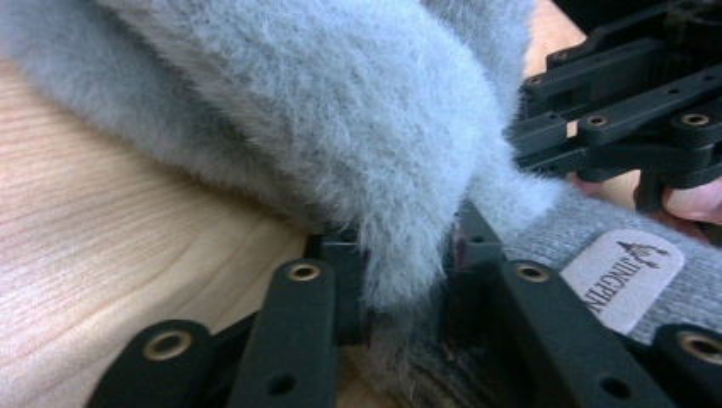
> Could you estimate how far the point at (x=40, y=328) is from the camera in cm? A rough figure will do. Digits only.
8
> Which sits closer to the camera, the point at (x=641, y=119) or the point at (x=225, y=80), in this frame?
point at (x=225, y=80)
> Is the point at (x=63, y=347) or is the point at (x=702, y=85) the farther one from the camera?
point at (x=702, y=85)
> Estimate how far from the lens the pale oval label at (x=622, y=276) is. Use cm. A rough figure will do. Digits only.
8
